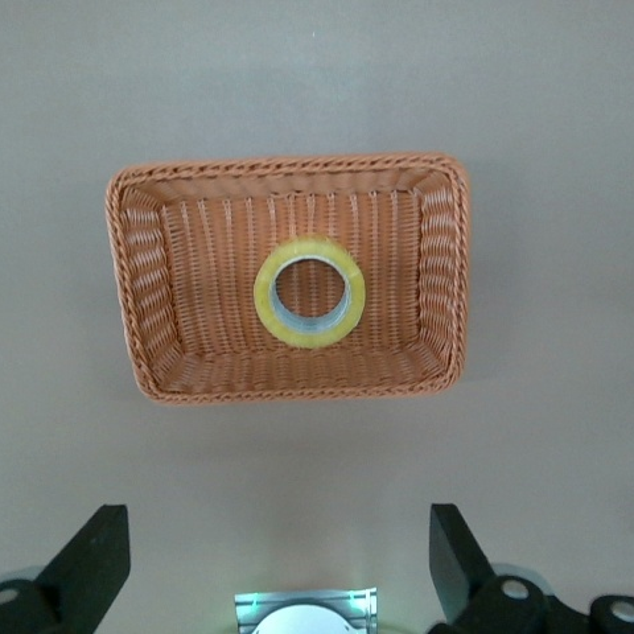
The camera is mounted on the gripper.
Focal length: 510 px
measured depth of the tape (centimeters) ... 52.8
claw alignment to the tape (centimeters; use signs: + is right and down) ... 0.6, -2.0
